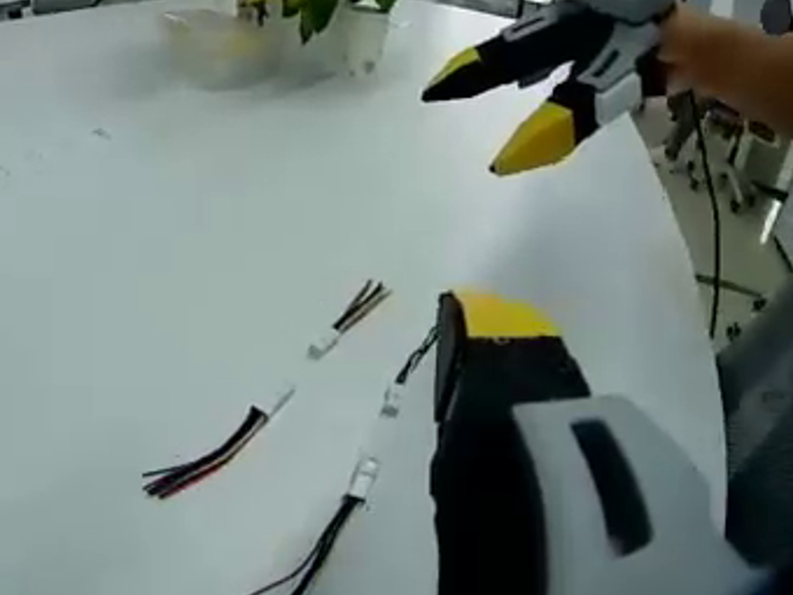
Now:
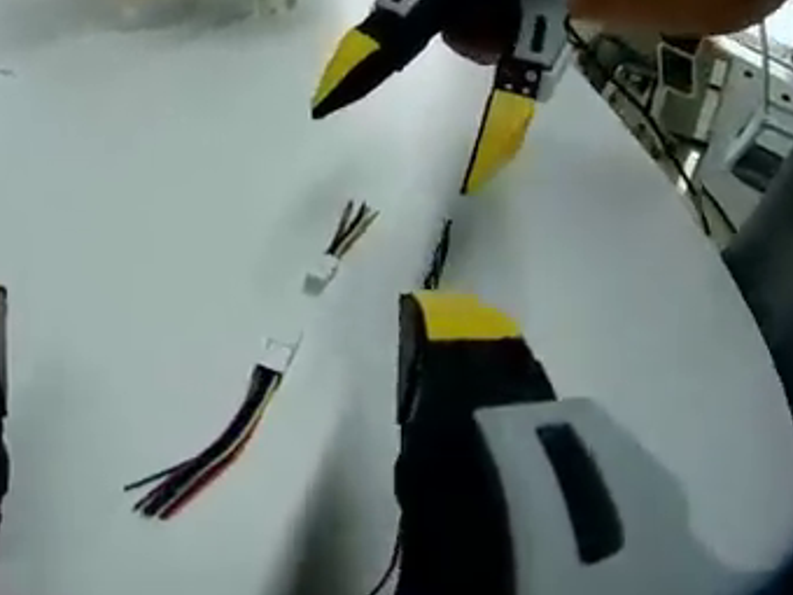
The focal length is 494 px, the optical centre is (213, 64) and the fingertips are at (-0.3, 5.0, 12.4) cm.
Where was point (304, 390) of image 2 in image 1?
[285, 435]
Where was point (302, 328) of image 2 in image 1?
[295, 385]
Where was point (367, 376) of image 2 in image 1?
[333, 434]
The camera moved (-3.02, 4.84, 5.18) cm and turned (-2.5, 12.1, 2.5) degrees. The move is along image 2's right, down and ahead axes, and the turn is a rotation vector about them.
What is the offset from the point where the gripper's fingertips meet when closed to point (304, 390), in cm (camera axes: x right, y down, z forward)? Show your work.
Match in image 1: (285, 435)
Lens distortion: too large to triangulate
Depth by eye ≈ 14.4 cm
Right of the camera ≈ 3.2 cm
Down from the camera ≈ 11.5 cm
Offset = (right, down, depth) - fingertips = (3.2, 11.5, 14.4) - (-0.3, 5.0, 12.4) = (3.5, 6.5, 2.0) cm
Between the fingers? no
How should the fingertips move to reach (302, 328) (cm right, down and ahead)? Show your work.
Match in image 1: (295, 385)
Lens distortion: too large to triangulate
Depth by eye ≈ 17.5 cm
Right of the camera ≈ 3.6 cm
Down from the camera ≈ 10.6 cm
Offset = (right, down, depth) - fingertips = (3.6, 10.6, 17.5) - (-0.3, 5.0, 12.4) = (3.9, 5.6, 5.1) cm
Between the fingers? no
